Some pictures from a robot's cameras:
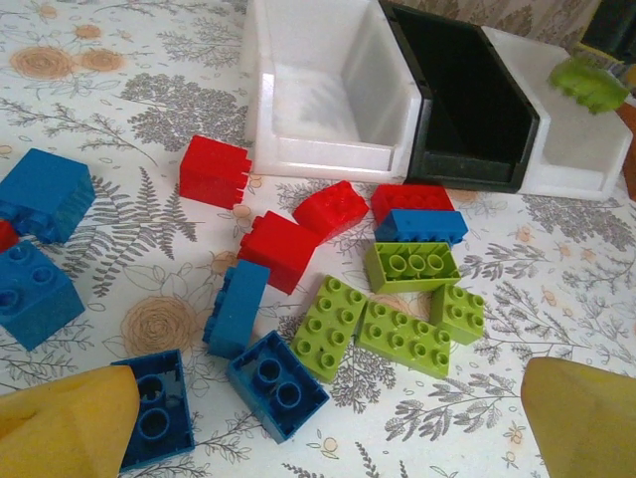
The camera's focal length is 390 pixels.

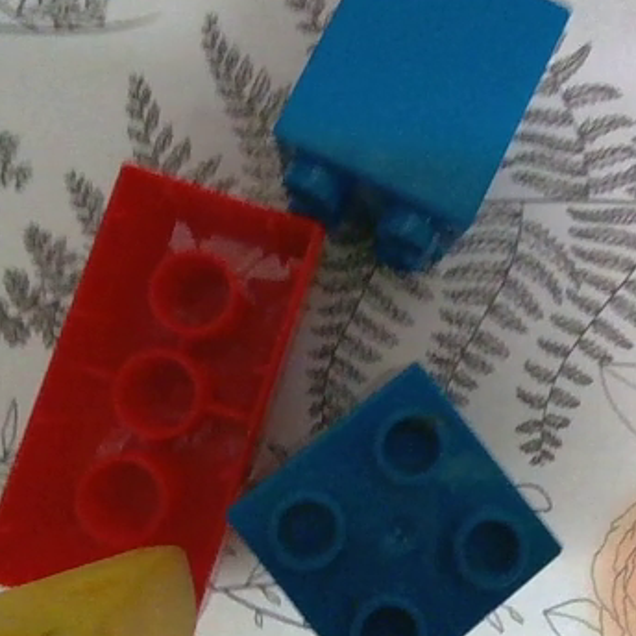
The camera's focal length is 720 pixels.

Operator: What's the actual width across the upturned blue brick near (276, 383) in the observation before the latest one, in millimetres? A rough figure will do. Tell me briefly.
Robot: 47 millimetres or so.
